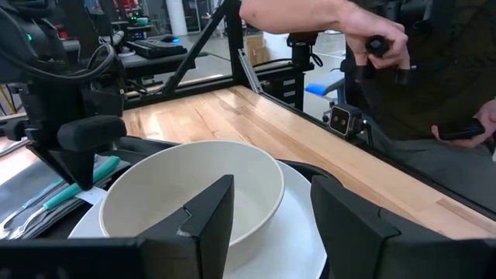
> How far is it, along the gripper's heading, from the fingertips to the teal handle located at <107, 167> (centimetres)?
24.4 cm
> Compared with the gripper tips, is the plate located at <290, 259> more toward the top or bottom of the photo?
bottom
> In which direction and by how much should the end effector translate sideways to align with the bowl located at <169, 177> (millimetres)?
left by 113 mm
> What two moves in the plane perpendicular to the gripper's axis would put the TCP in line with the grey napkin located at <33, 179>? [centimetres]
left by 34.5 cm, then down by 13.0 cm
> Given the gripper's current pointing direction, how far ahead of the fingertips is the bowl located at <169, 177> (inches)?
7.3 in
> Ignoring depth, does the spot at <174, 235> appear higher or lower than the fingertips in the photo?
lower
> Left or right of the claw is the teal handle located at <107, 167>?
left
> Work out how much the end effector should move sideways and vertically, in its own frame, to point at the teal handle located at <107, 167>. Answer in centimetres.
left by 22.7 cm, then down by 10.9 cm
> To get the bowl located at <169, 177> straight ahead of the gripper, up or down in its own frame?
down
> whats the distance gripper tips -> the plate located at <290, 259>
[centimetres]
16.6 cm
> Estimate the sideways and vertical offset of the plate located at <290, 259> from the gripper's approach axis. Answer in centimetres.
right by 2.8 cm, then down by 13.5 cm
